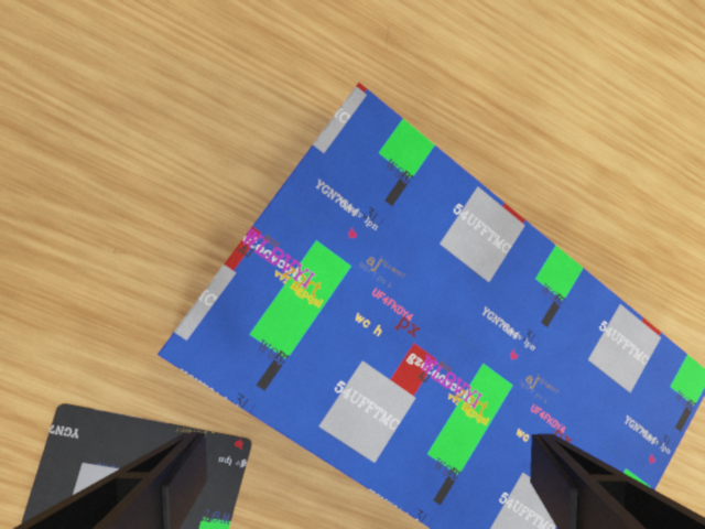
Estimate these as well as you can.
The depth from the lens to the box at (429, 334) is 21.2 centimetres.
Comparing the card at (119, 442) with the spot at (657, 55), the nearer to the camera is the card at (119, 442).
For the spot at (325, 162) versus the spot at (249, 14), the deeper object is the spot at (249, 14).
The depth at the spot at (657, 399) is 24.0 centimetres.
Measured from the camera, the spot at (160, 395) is 22.9 centimetres away.
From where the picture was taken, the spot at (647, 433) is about 23.9 centimetres away.
